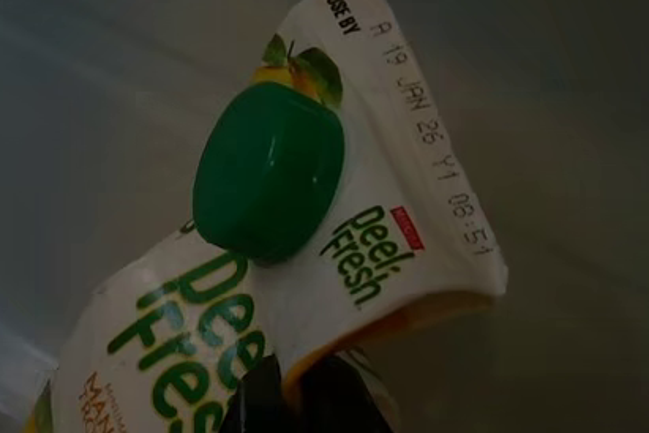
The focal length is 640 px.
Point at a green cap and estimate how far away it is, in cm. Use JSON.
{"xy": [266, 180], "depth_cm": 8.8}
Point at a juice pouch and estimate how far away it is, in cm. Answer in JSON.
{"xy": [400, 256], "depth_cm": 8.0}
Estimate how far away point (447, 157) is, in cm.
8.8
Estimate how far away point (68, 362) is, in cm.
14.3
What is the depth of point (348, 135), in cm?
9.2
